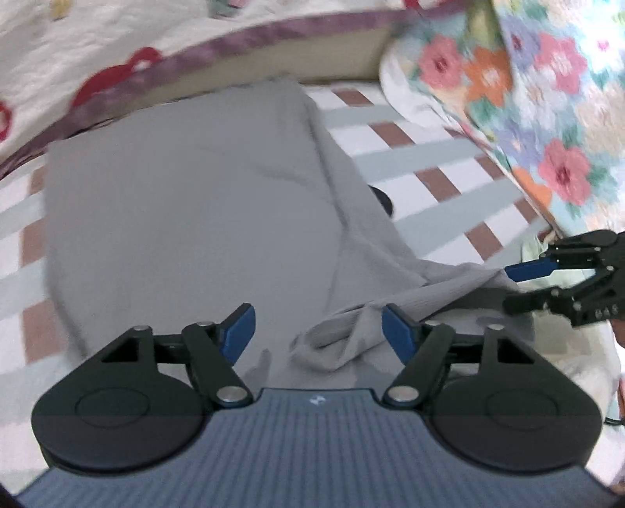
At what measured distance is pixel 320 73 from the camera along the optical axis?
1.833 ft

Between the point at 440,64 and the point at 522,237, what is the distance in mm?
459

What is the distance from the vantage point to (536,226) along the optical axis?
45.2 centimetres

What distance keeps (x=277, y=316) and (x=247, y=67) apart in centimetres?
45.5

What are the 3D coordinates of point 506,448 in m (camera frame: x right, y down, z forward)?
(0.038, 0.041, 0.039)

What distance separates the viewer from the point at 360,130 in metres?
0.491

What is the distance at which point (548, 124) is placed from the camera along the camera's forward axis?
49.0cm

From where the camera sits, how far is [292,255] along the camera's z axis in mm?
325

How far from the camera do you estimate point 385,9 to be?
0.430m

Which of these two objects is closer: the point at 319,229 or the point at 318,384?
the point at 318,384

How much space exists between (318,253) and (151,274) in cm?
18.7

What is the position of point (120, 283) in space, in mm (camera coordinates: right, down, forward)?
(-211, 42, 266)

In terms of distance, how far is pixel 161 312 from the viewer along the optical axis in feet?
0.858

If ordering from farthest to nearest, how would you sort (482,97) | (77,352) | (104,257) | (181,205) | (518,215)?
(482,97)
(518,215)
(181,205)
(104,257)
(77,352)

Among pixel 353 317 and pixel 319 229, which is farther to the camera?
pixel 319 229

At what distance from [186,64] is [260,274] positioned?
39.1 cm

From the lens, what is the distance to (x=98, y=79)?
328 millimetres

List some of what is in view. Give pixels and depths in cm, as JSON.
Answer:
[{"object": "floral blanket", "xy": [527, 98], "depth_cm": 50.9}, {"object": "grey garment", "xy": [187, 219], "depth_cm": 32.6}, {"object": "checked bed sheet", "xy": [430, 156], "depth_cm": 48.8}]
